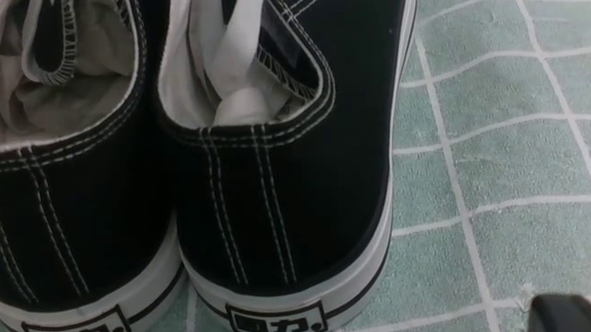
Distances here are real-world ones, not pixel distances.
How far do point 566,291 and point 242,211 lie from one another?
0.359 feet

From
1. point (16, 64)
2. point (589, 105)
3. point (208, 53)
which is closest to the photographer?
point (208, 53)

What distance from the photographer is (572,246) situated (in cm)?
27.0

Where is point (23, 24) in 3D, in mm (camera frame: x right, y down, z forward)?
(-82, -43, 252)

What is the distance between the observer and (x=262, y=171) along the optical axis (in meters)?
0.213

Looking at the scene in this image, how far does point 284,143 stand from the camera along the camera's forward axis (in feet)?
0.685

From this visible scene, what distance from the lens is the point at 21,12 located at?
0.845 ft

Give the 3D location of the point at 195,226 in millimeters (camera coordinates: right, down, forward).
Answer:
(-28, 17, 233)

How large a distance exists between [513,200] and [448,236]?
0.091 feet

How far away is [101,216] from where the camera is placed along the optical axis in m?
0.230

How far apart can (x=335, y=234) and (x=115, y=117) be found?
68mm

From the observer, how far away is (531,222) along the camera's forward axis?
11.03 inches

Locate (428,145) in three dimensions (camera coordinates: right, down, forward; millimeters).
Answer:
(51, -8, 316)

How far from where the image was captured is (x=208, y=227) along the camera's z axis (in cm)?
23.0

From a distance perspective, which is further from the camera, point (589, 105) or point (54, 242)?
point (589, 105)

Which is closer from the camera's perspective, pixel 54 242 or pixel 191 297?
pixel 54 242

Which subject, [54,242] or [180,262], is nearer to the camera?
[54,242]

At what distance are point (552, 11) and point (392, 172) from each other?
0.118 meters

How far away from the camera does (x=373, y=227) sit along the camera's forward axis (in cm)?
24.5

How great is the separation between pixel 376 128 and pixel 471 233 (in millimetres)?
65

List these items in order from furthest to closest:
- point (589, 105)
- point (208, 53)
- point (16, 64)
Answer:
point (589, 105) > point (16, 64) > point (208, 53)

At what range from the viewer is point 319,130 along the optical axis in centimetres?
21.3

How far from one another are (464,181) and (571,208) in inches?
1.52
